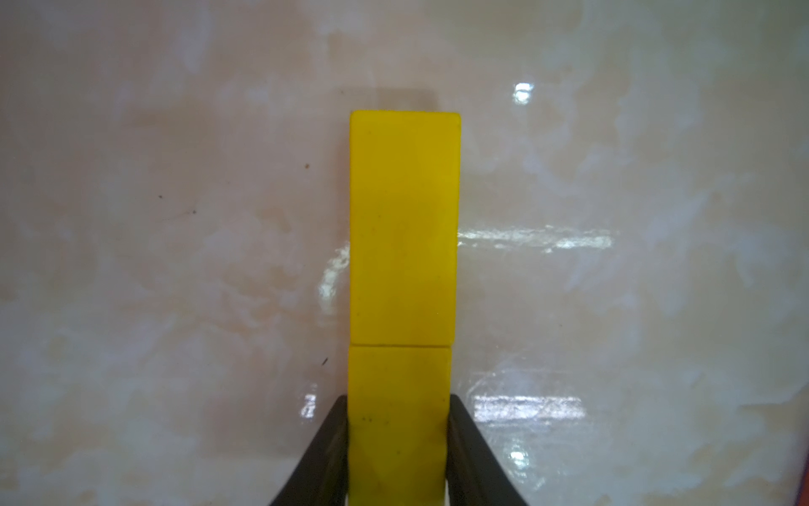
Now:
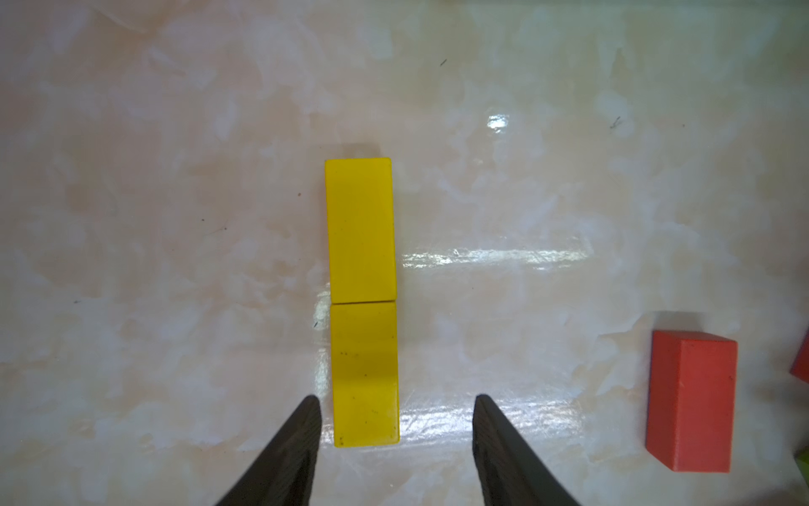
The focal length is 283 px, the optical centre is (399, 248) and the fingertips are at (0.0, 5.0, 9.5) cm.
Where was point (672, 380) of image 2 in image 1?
out of view
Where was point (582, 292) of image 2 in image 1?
[726, 342]
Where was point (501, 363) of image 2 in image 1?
[591, 432]
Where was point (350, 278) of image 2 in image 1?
[383, 307]
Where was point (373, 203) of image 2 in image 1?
[429, 188]
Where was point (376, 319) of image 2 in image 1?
[419, 372]
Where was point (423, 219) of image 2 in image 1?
[496, 216]
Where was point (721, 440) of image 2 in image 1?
out of view
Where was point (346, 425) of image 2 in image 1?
out of view
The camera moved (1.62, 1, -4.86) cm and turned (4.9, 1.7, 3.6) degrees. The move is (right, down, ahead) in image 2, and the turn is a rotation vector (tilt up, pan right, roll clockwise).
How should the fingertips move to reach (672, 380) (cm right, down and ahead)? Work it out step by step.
Match in image 1: out of view, so can't triangulate
Depth ~ 13.6 cm
Right of the camera ~ 13.2 cm
Down from the camera ~ 6.0 cm
Offset = (right, down, depth) - fingertips = (13.2, 6.0, 13.6) - (0.0, 5.0, 9.5) = (13.2, 1.0, 4.1) cm
Between the fingers? no
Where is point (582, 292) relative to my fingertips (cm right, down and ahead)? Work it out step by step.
Match in image 1: (726, 342)
Lens distortion: small
Corrected for the turn = (726, 342) rotated by (-4.9, -1.7, -3.6) degrees = (722, 345)
Disparity in x = 722 - 582 = 140 px
Pixels from centre = 722 - 399 = 323 px
Depth = (focal length * move right - pixels from centre * move ahead) / disparity = (283 * 1.62 - 323 * (-4.86)) / 140 = (458.46 - (-1569.78)) / 140 = 2028.24 / 140 = 14.5 cm
Right of the camera = (x - centre x) * depth / focal length = (582 - 399) * 14.5 / 283 = 9.4 cm
Down from the camera = (y - centre y) * depth / focal length = (292 - 248) * 14.5 / 283 = 2.3 cm
Offset = (right, down, depth) - fingertips = (9.4, 2.3, 14.5) - (0.0, 5.0, 9.5) = (9.4, -2.7, 5.0) cm
Between the fingers? no
